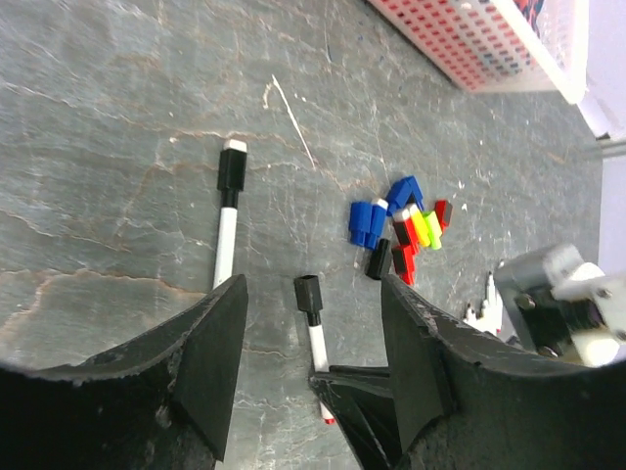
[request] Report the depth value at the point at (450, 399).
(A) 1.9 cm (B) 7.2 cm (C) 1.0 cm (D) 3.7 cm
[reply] (B) 7.2 cm
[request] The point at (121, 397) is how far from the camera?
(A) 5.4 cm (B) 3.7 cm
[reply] (A) 5.4 cm
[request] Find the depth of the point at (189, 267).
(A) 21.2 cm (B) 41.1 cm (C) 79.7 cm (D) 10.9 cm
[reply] (A) 21.2 cm
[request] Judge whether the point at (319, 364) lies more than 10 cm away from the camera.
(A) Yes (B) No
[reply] (A) Yes
